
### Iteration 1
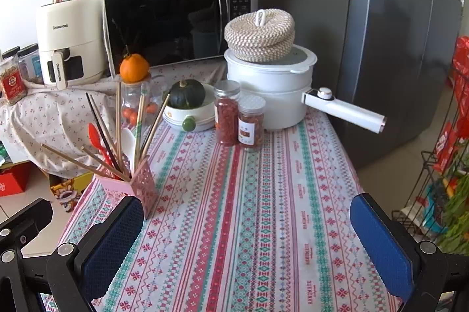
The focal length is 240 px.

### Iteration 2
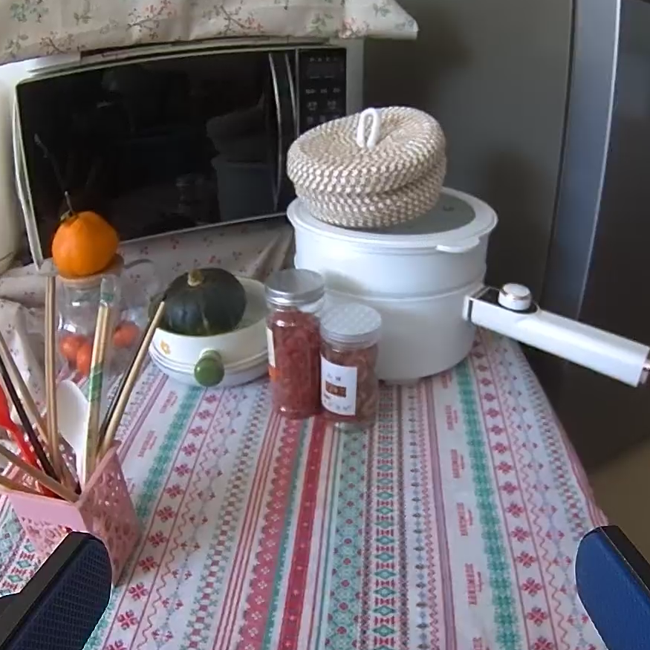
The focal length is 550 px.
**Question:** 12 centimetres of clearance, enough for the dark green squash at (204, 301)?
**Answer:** Yes

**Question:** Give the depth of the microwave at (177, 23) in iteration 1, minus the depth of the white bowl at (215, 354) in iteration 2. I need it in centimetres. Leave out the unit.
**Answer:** 8.6

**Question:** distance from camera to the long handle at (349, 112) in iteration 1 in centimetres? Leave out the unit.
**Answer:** 52.8

